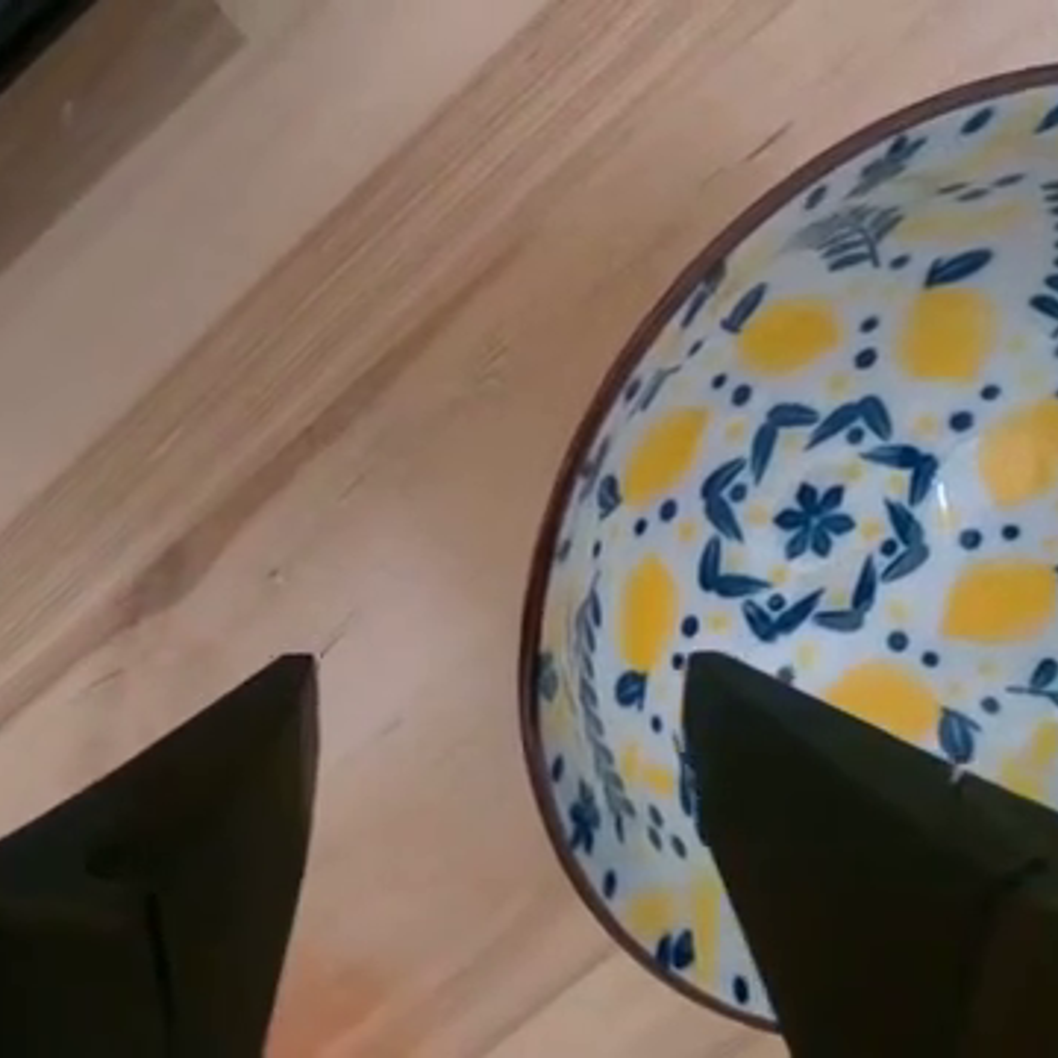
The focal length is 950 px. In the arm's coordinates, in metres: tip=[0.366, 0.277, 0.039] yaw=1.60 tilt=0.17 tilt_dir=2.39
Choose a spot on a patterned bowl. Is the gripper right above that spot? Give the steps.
Patterned bowl: at (959, 474)
Going straight down, the gripper lands at: (509, 703)
Gap right in the image ≈ 0.083 m
Gap up in the image ≈ 0.018 m
Image right, in the arm's axes = (cos(yaw), sin(yaw)) = (cos(1.60), sin(1.60)) = (-0.029, 1.000)
Image up, in the arm's axes = (-sin(yaw), cos(yaw)) = (-1.000, -0.029)
Move = gap right × image right + gap up × image up = 0.083 × (-0.029, 1.000) + 0.018 × (-1.000, -0.029) = (-0.020, 0.082) m
Goal = tip + move = (0.366, 0.277) + (-0.020, 0.082) = (0.346, 0.359) m
Length of the move = √((-0.020)² + 0.082²) = 0.084 m
Lined up (within 0.02 m)? 0.084 ≥ 0.02, so no
